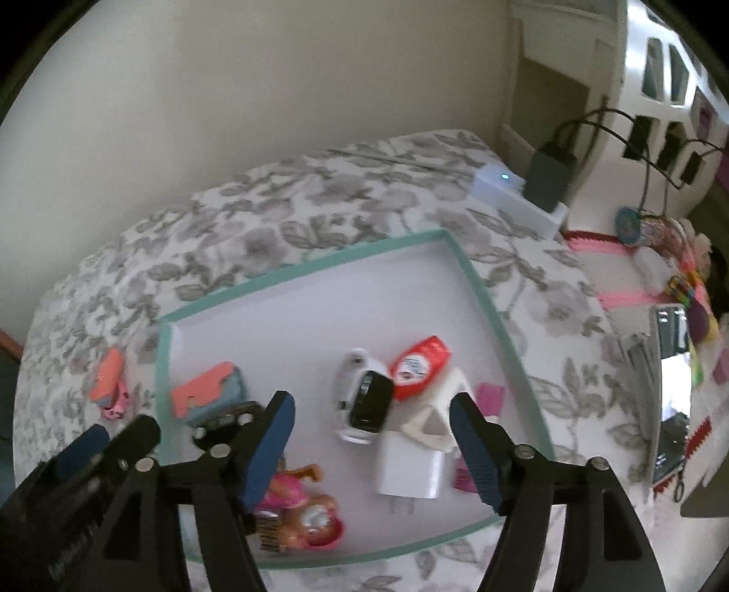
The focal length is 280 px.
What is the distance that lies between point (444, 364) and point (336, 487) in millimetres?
123

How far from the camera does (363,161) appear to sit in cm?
36.1

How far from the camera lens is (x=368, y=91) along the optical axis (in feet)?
1.148

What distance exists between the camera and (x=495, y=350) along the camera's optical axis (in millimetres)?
211

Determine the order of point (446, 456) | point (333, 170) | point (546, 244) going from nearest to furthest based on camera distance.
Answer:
point (446, 456), point (546, 244), point (333, 170)

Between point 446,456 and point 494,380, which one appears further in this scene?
point 494,380

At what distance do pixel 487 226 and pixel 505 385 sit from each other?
6.95 inches

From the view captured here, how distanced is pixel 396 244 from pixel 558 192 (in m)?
0.184

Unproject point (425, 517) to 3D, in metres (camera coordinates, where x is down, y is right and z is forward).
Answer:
(0.140, 0.040, 0.162)

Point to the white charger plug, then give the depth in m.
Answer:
(410, 472), 0.156 m

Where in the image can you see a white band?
[365, 401]

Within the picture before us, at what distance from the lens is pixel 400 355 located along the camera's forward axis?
0.727ft

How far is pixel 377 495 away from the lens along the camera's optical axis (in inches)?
6.84

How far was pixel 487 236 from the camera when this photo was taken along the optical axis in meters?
0.274

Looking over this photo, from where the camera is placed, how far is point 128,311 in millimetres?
288

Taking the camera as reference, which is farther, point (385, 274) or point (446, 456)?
point (385, 274)

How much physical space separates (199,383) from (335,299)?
0.475ft

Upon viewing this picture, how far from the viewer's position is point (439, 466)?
0.158 meters

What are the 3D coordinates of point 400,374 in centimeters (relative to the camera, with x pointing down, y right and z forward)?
(3.7, 2.2, 19.3)
